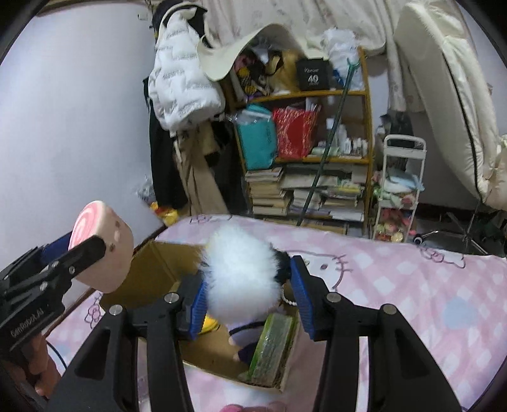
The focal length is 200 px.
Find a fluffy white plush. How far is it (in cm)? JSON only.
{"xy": [240, 265], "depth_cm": 9.0}
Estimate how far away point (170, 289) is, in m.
0.326
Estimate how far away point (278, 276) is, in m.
0.099
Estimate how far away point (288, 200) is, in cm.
109.9
